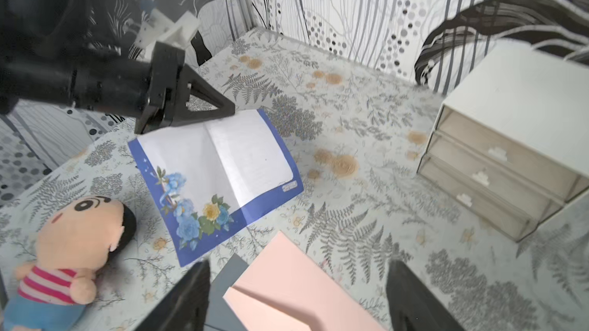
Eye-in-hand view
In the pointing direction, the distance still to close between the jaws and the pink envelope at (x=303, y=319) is 0.13 m.
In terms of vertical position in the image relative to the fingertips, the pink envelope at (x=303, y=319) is further down.
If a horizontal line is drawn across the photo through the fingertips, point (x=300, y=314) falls below it.
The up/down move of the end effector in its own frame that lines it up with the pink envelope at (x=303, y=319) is 0.26 m down.
